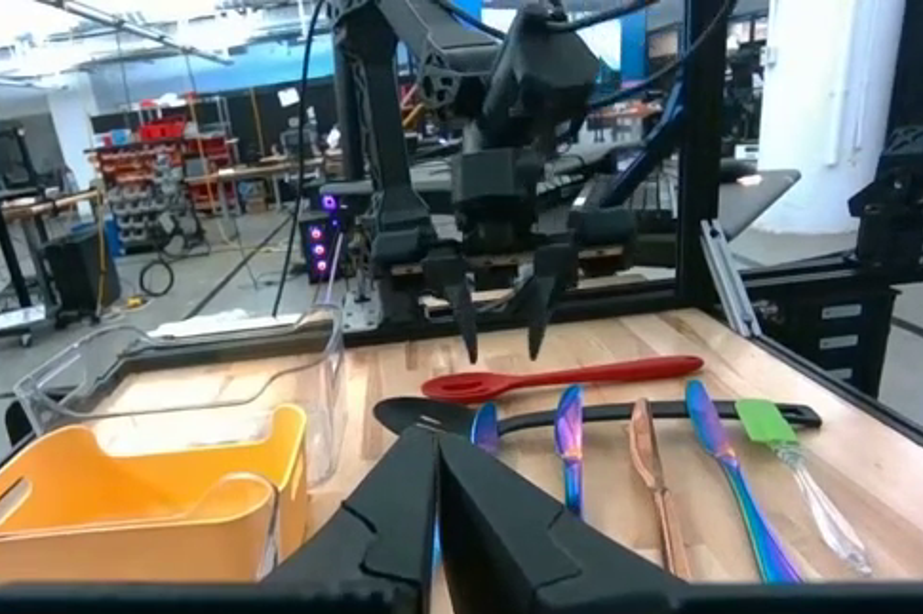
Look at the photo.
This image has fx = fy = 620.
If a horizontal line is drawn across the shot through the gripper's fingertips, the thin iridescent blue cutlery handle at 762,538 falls below it.
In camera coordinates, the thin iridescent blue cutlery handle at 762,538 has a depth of 35.9 cm.
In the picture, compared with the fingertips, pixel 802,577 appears lower.
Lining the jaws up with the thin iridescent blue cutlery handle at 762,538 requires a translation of 21.6 cm to the right and 17.5 cm down.
